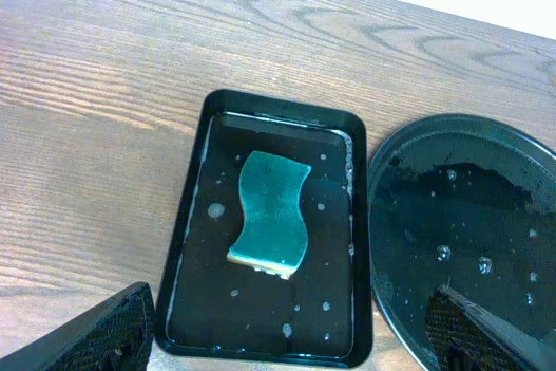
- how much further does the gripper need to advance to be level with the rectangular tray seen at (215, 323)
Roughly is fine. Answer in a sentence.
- I'd say 15 cm.
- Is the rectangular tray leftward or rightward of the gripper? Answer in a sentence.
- I'd say left.
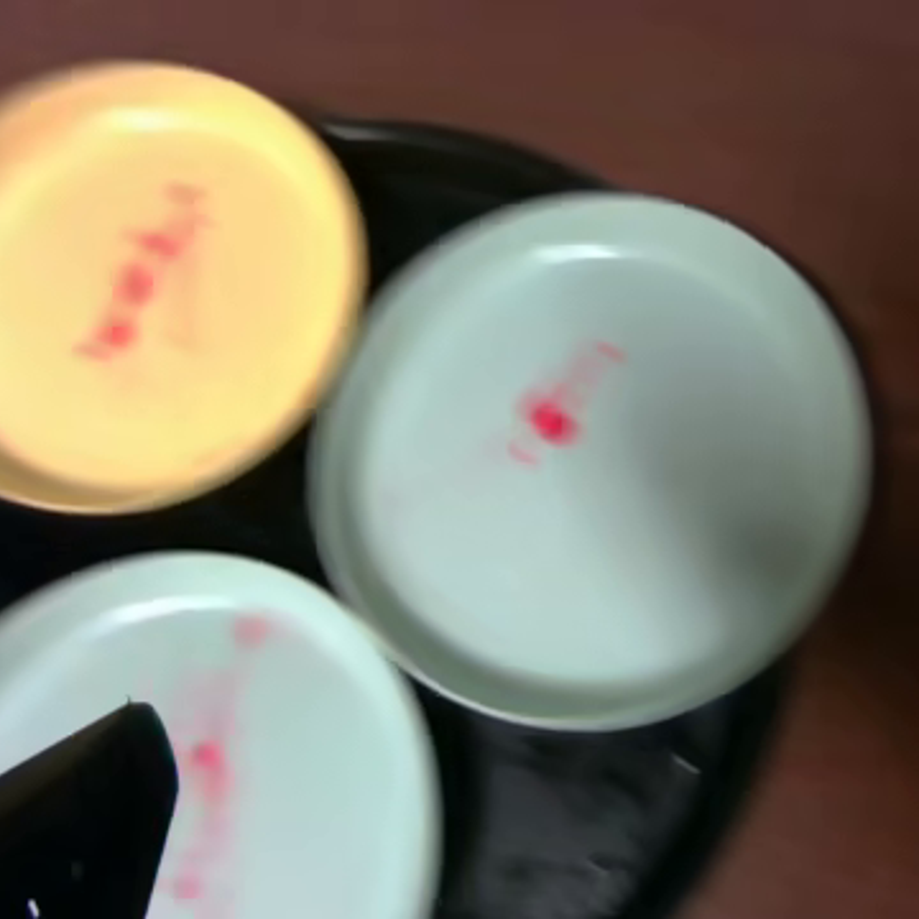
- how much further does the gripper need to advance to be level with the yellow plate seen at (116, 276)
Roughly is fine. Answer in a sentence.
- I'd say 26 cm.
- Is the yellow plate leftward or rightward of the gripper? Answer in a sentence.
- I'd say left.
